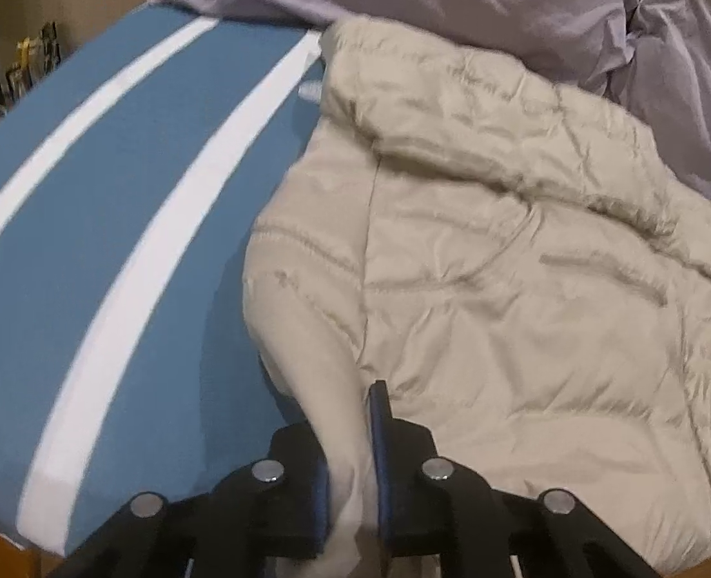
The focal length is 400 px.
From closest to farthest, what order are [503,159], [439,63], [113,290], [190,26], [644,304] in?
[113,290], [644,304], [503,159], [439,63], [190,26]

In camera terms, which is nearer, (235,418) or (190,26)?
(235,418)

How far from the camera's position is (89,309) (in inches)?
6.48

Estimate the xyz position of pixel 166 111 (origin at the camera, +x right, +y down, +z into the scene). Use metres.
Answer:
(-0.147, -0.140, 0.264)

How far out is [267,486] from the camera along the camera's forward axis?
72mm

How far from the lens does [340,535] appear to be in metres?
0.07

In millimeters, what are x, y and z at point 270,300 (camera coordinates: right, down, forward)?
(-30, 4, 137)

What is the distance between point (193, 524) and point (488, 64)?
15.25 inches

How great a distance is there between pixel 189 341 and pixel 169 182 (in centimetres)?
11.1

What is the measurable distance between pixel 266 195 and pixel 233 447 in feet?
0.48

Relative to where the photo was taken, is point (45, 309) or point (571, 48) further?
point (571, 48)

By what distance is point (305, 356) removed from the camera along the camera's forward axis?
0.380 ft

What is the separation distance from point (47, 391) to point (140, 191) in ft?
0.43

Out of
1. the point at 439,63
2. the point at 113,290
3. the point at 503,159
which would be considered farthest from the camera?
the point at 439,63

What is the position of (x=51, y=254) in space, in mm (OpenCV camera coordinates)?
(-169, -20, 174)

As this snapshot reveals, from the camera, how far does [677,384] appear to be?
0.19 meters

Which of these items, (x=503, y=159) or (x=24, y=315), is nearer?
(x=24, y=315)

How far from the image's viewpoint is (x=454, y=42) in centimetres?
40.3

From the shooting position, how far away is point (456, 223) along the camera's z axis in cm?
21.7

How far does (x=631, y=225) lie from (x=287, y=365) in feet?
1.01

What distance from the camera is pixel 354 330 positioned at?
152 millimetres

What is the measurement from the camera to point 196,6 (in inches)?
13.98

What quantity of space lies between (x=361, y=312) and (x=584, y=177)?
22.8cm
